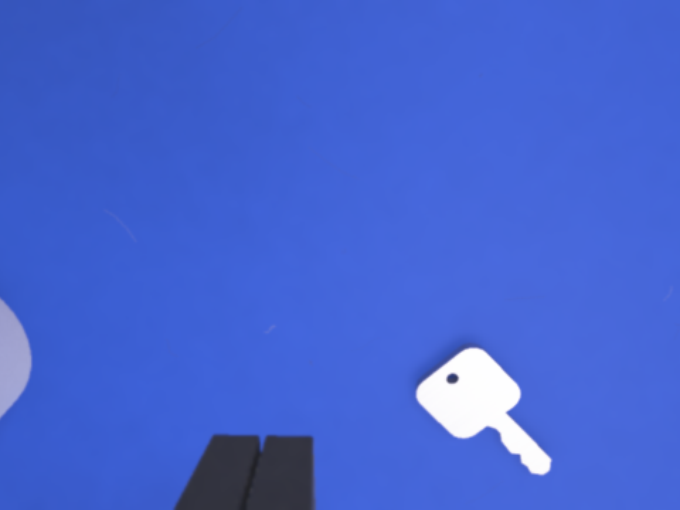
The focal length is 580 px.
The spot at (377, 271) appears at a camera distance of 16 cm.
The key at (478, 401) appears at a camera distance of 17 cm.
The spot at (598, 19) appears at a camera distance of 14 cm.
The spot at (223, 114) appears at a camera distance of 14 cm.
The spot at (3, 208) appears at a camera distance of 15 cm.
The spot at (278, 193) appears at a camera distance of 15 cm.
